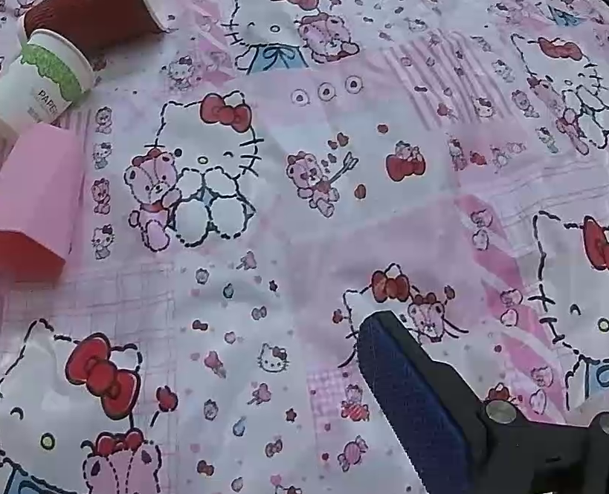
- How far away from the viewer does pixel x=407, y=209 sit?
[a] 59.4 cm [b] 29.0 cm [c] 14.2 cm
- b
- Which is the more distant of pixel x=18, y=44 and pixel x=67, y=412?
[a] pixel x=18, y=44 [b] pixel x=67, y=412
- a
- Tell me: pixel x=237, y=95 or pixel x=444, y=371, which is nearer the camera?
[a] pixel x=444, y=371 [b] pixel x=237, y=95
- a
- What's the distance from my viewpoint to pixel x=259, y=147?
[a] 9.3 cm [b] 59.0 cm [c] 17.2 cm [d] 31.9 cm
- d
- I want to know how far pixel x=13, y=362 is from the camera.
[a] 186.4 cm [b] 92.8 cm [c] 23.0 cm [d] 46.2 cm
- c
